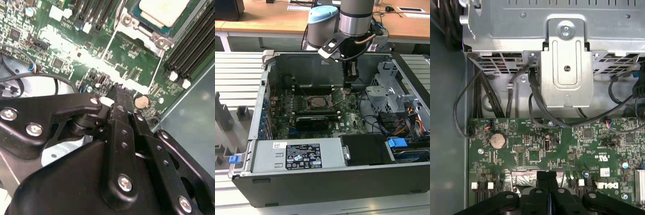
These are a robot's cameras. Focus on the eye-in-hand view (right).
How do the metal drive cage at pixel (567, 67) and the surface at (565, 170) compare, which is closer to the camera?
A. the metal drive cage at pixel (567, 67)
B. the surface at (565, 170)
Answer: A
How far away does the surface at (454, 79) sit from the point where this was shot?
A. 7.9 inches
B. 15.9 inches
C. 32.0 inches
D. 64.4 inches
Answer: A
Measure how much further back the surface at (495, 170) is relative to the surface at (587, 10).
A. 2.7 inches
B. 9.2 inches
C. 5.0 inches
D. 1.4 inches
Answer: A
Camera distance of the surface at (553, 132)?
A. 38.1 inches
B. 19.1 inches
C. 9.6 inches
D. 4.8 inches
Answer: C
How far back from the lens is the surface at (610, 160)?
A. 9.6 inches
B. 4.8 inches
C. 2.4 inches
Answer: A
I'd like the distance from the camera to the surface at (523, 162).
A. 5.4 inches
B. 9.4 inches
Answer: B
How long would a straight line from the surface at (610, 160) to the metal drive cage at pixel (567, 67) be?
A. 26.7 inches
B. 12.6 inches
C. 5.9 inches
Answer: C
